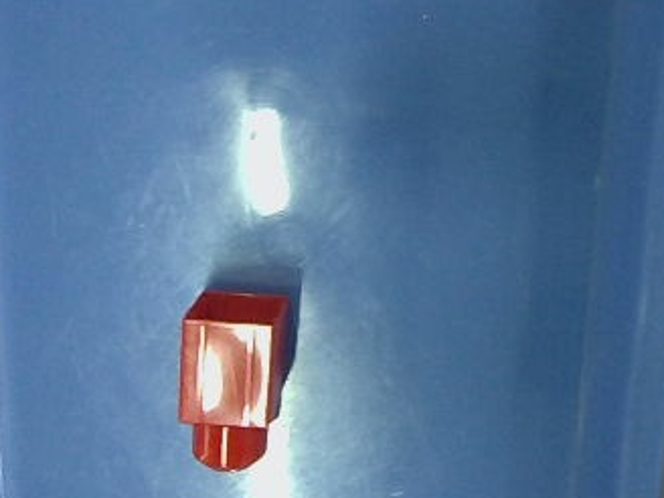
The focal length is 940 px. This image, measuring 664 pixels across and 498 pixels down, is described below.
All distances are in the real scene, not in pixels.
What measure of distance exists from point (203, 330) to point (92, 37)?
0.106m

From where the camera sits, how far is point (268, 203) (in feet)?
1.086

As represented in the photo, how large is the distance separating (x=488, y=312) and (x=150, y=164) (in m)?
0.130

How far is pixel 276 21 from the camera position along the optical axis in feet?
1.032

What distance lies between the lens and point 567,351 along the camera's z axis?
335 millimetres

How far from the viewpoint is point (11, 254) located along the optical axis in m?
0.342

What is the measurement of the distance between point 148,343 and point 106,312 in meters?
0.019

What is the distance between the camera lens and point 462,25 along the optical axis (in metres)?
0.309

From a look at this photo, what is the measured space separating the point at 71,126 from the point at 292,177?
0.254ft

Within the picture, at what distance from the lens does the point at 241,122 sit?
32.5cm

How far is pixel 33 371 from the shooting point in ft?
1.159

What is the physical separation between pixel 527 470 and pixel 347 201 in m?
0.121

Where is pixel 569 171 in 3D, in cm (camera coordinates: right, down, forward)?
(8.2, -2.7, 31.9)

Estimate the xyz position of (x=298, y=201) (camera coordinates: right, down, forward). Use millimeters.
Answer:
(-12, -17, 330)

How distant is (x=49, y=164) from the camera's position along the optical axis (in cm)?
33.3

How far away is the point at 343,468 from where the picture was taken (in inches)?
13.96

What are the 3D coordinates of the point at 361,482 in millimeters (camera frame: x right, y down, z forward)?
(11, 87, 355)

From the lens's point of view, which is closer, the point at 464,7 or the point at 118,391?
the point at 464,7

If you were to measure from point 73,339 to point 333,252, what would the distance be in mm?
99
